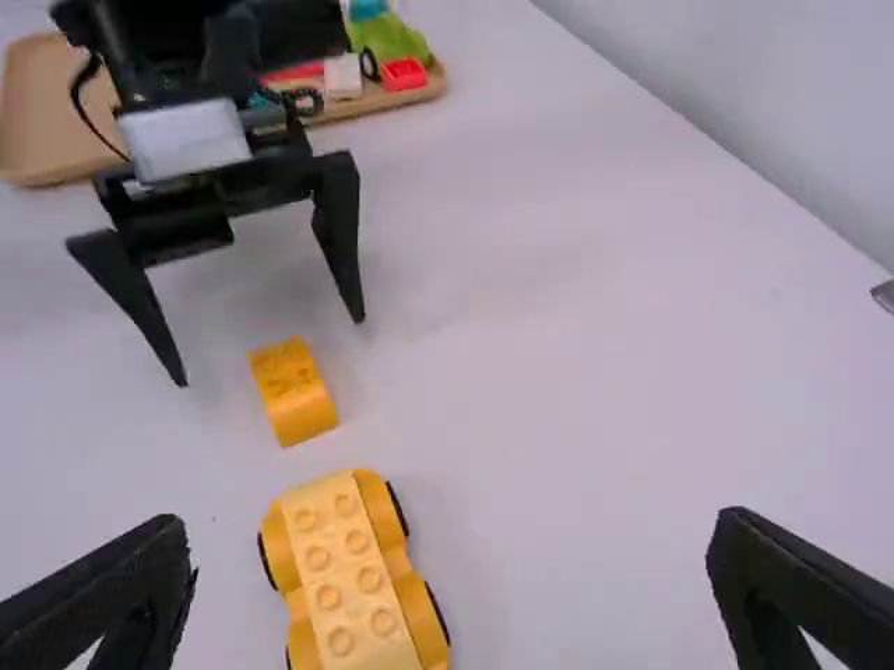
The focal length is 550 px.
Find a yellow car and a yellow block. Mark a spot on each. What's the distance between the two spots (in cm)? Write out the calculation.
Yellow car: pixel (365, 613), depth ≈ 19.8 cm
Yellow block: pixel (299, 404), depth ≈ 27.5 cm
Offset across the image ≈ 8.1 cm
Depth offset = 27.5 − 19.8 = 7.7 cm
Total distance = √(offset across the image² + depth offset²) = √(8.1² + 7.7²) = 11.2 cm
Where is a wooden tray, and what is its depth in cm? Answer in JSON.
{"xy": [48, 147], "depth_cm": 44.4}
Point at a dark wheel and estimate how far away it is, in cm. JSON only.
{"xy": [393, 494], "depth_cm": 24.5}
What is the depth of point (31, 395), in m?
0.30
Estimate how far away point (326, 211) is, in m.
0.28
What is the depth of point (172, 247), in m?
0.27
